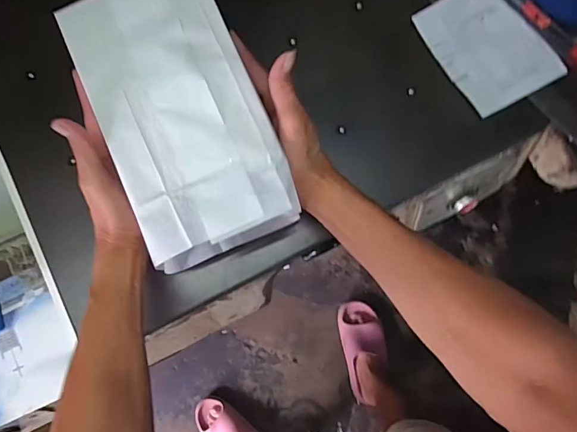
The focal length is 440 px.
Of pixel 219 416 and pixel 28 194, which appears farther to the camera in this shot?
pixel 219 416

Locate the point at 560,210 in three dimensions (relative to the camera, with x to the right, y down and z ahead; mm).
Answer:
(790, -10, 1429)

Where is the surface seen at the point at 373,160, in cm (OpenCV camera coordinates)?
(9.0, -5.9, 51.1)

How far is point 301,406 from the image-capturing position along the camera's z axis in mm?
1325

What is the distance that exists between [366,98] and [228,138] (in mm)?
206

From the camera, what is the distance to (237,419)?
1.245 meters

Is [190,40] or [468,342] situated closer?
[468,342]

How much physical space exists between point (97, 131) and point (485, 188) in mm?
449

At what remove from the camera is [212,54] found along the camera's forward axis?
0.397m

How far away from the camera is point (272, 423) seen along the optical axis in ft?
4.302

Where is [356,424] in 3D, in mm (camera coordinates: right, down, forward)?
(196, 621, 1303)

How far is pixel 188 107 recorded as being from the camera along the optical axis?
39.0 centimetres

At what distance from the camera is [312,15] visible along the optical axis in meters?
0.542

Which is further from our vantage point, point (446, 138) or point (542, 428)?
point (446, 138)

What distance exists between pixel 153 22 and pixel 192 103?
0.084m

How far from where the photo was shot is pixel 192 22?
1.320 feet

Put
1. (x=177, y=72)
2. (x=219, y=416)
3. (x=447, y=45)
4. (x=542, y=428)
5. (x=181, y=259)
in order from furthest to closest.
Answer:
(x=219, y=416) > (x=447, y=45) > (x=181, y=259) > (x=177, y=72) > (x=542, y=428)

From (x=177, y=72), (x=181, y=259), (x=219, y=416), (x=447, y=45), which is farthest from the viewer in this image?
(x=219, y=416)

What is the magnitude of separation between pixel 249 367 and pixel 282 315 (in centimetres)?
19.5

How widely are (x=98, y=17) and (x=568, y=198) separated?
1436 mm

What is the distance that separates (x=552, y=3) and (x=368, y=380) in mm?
990

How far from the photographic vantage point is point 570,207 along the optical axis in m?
1.434

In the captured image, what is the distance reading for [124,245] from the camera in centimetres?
39.3
